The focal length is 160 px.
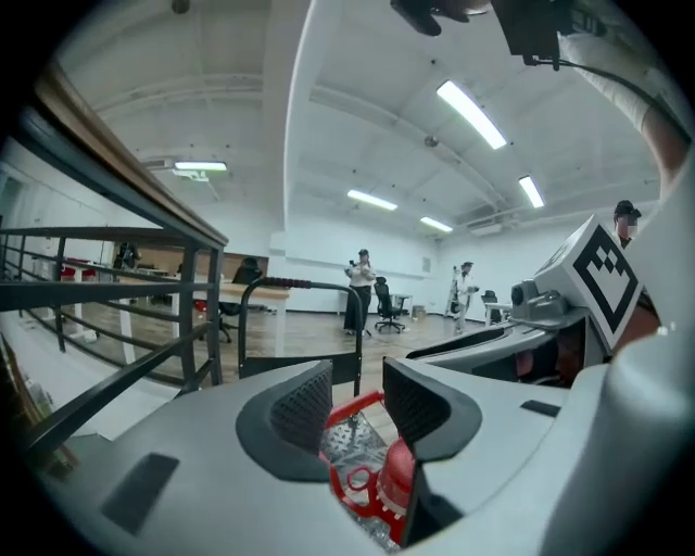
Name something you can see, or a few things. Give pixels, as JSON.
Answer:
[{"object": "red carry handle", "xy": [370, 400]}]

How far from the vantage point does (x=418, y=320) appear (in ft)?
15.61

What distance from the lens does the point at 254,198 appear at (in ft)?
12.38

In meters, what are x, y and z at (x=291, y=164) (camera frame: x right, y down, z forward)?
(-0.990, -1.784, 2.152)

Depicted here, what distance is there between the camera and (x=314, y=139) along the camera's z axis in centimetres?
252.8

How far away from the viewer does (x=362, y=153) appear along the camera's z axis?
2.88 meters

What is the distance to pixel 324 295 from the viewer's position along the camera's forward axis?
4668mm

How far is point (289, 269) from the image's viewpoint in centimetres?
427.2

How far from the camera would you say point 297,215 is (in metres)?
4.27

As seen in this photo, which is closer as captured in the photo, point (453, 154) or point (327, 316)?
point (453, 154)

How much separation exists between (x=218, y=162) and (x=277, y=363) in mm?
3805

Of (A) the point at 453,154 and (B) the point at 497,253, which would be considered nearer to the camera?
(A) the point at 453,154

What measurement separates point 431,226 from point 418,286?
7.603ft

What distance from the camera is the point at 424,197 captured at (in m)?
4.13

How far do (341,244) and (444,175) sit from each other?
3.27 meters

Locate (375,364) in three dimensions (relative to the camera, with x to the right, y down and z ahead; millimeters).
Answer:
(224, 974, 1760)

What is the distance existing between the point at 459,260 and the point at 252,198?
701.9cm
